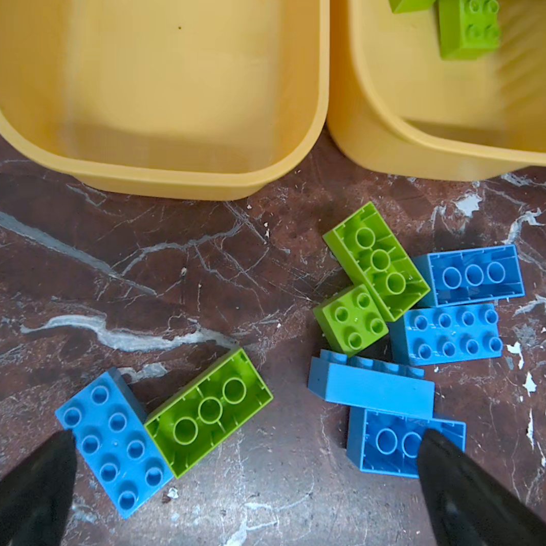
**Question:** Shifting my gaze from the blue brick located at x=102, y=413 to the lime green brick located at x=467, y=2 in this shot, do my eyes move left or right?
**Answer:** right

**Question:** A person facing the same way as the camera: which side of the lime green brick located at x=467, y=2 is the blue brick located at x=102, y=413 on for them, left or right?
**Answer:** left

